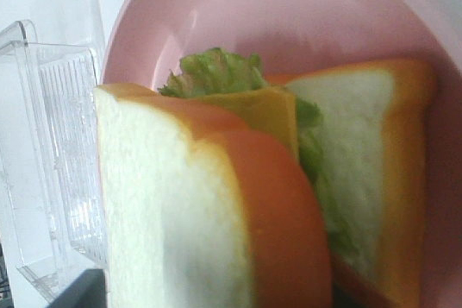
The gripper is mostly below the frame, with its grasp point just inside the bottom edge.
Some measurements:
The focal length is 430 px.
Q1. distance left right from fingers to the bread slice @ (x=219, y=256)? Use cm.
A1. right: 0.6 cm

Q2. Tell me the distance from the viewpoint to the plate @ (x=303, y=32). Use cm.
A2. 14.3 cm

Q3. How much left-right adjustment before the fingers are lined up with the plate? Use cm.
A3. right: 3.8 cm

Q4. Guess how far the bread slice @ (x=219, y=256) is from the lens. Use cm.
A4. 9.0 cm

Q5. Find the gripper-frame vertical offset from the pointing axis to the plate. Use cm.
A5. up: 6.8 cm

